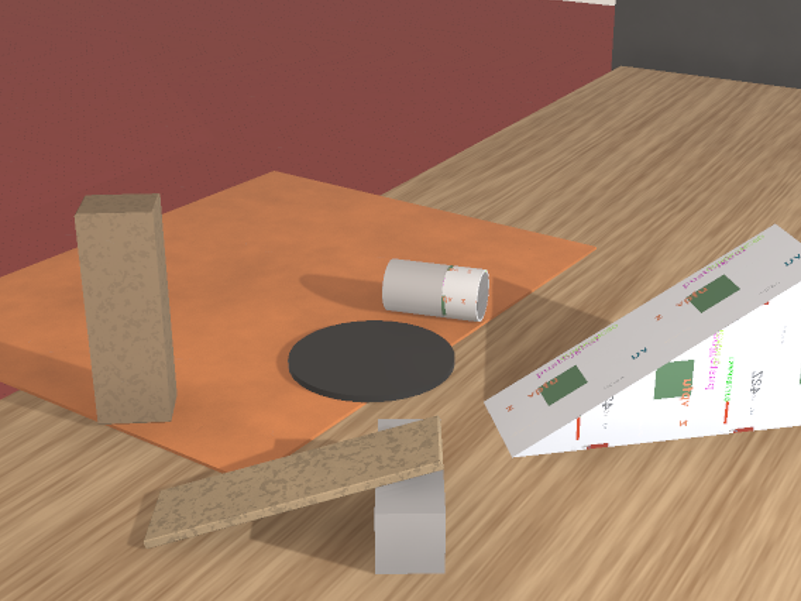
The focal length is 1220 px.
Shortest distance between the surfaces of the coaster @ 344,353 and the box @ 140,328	2.6 in
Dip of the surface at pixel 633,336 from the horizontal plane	30°
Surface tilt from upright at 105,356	0°
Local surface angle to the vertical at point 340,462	73°
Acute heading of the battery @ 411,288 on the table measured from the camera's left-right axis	18°
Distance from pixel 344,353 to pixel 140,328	5.3 in
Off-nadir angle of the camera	66°
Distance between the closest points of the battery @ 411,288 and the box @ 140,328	5.9 in
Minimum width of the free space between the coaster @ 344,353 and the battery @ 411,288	0.5 in
